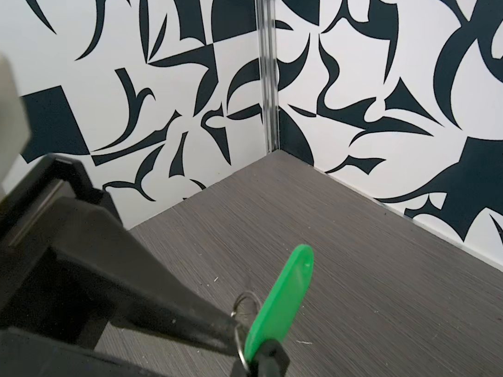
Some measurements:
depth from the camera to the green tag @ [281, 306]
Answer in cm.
10.8
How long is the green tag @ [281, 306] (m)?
0.039
